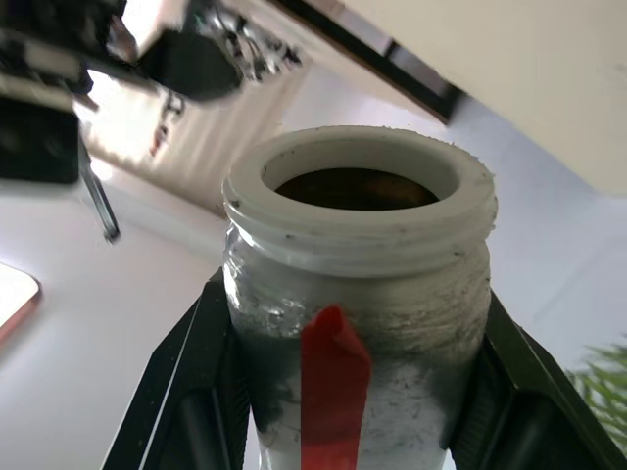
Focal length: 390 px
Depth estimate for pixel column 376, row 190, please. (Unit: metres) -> Approx. 0.075m.
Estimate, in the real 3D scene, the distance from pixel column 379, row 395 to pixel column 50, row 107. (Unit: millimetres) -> Approx. 174mm.
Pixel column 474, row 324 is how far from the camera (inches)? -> Approx. 2.4in.
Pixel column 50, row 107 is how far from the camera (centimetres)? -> Approx. 16.0cm.
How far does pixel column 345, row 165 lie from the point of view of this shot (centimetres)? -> Approx. 7.4cm.
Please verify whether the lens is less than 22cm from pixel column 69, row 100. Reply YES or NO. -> YES.
